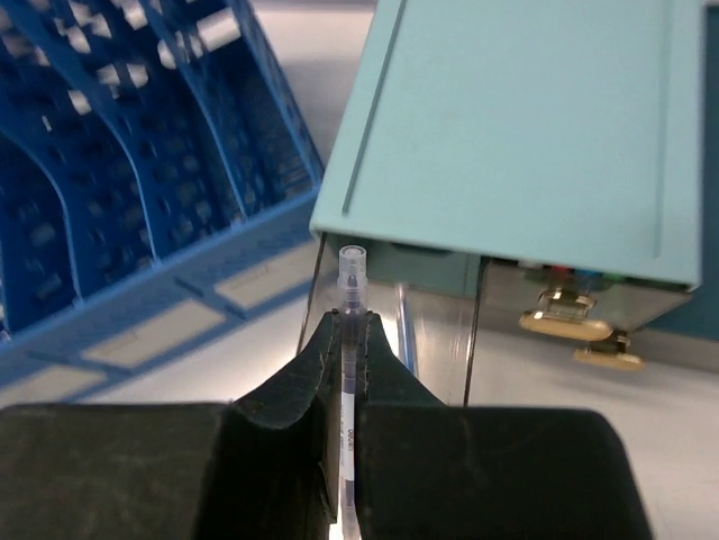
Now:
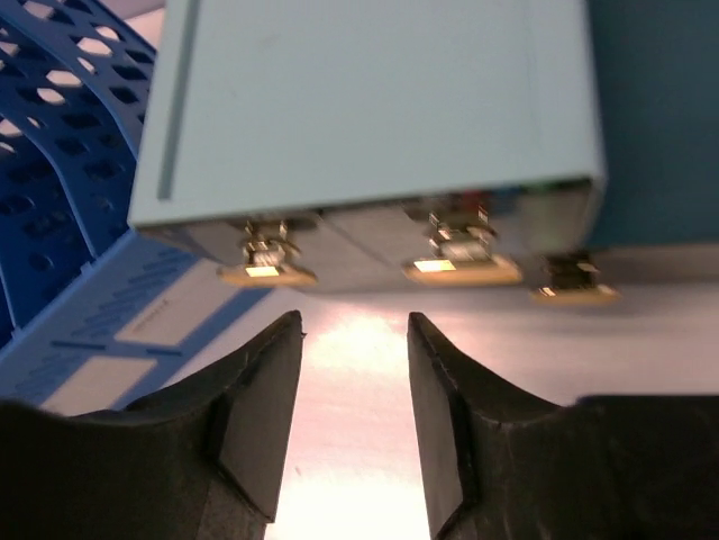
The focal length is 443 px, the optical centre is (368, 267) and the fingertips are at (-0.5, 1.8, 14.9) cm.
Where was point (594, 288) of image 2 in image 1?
[624, 357]
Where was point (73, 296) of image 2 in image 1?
[218, 245]
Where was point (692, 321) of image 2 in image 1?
[677, 401]
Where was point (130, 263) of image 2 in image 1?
[270, 230]
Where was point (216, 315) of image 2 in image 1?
[289, 290]
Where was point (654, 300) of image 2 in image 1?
[655, 377]
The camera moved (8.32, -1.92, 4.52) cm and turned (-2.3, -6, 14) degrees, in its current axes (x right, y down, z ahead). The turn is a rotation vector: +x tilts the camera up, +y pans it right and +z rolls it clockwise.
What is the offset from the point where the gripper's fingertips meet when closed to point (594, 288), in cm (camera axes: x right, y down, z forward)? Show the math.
Match in image 1: (624, 357)
Lens distortion: small
With the camera's turn undone = (624, 357) rotated by (2.3, 6, -14) degrees = (702, 270)
Shift in x = 702 - 594 = 108 px
Pixels from centre = 702 - 368 = 334 px
Depth = (focal length * move right - pixels from centre * move ahead) / shift = (443 * 8.32 - 334 * 4.52) / 108 = (3685.76 - 1509.68) / 108 = 2176.08 / 108 = 20.1 cm
Right of the camera = (x - centre x) * depth / focal length = (594 - 368) * 20.1 / 443 = 10.3 cm
Down from the camera = (y - centre y) * depth / focal length = (288 - 267) * 20.1 / 443 = 1.0 cm
From the fingertips = (right, down, depth) - fingertips = (10.3, 1.0, 20.1) - (-0.5, 1.8, 14.9) = (10.8, -0.8, 5.2) cm
Between the fingers? no
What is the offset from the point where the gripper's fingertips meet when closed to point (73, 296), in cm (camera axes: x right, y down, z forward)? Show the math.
Match in image 1: (218, 245)
Lens distortion: small
With the camera's turn undone = (218, 245) rotated by (2.3, 6, -14) degrees = (265, 259)
Shift in x = 265 - 73 = 192 px
Pixels from centre = 265 - 368 = -103 px
Depth = (focal length * move right - pixels from centre * move ahead) / shift = (443 * 8.32 - (-103) * 4.52) / 192 = (3685.76 - (-465.56)) / 192 = 4151.32 / 192 = 21.6 cm
Right of the camera ≈ -14.6 cm
Down from the camera ≈ 1.4 cm
From the fingertips = (right, down, depth) - fingertips = (-14.6, 1.4, 21.6) - (-0.5, 1.8, 14.9) = (-14.1, -0.4, 6.7) cm
Between the fingers? no
